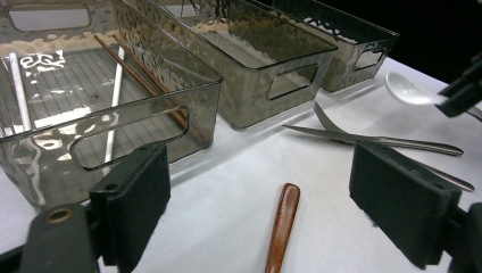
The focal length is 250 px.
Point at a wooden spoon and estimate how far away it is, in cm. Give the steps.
Location: (283, 224)
Endpoints: (272, 226), (290, 231)
Size in the image = √((290 − 272)² + (231 − 226)²) = 19 px
Real size ≈ 1.4 cm
Depth = focal length × real size / size in the image = 250 × 1.4 / 19 = 18.4 cm
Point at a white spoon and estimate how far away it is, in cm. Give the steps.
Location: (406, 90)
Endpoints: (386, 79), (431, 104)
Size in the image = √((431 − 386)² + (104 − 79)²) = 51 px
Real size ≈ 6.0 cm
Depth = focal length × real size / size in the image = 250 × 6.0 / 51 = 29.4 cm
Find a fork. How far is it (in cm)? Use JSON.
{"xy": [332, 123], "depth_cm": 30.1}
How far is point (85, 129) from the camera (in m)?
0.149
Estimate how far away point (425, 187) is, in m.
0.066
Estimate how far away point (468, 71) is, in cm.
29.7
